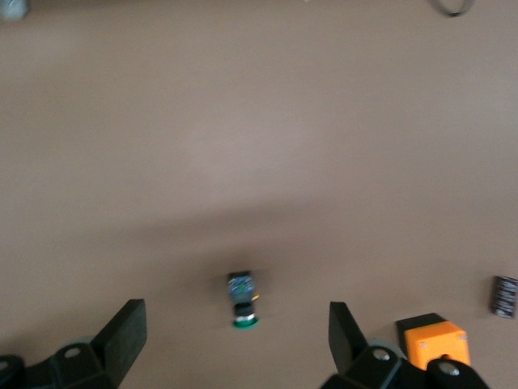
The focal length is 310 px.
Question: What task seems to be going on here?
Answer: Picking up small parts

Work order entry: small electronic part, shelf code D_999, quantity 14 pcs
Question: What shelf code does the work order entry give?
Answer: Shelf code D_999

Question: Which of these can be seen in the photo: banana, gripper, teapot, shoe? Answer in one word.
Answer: Gripper

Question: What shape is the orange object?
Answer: It is roughly a cube, like a small box.

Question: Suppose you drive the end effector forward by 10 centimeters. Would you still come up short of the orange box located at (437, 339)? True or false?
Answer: true

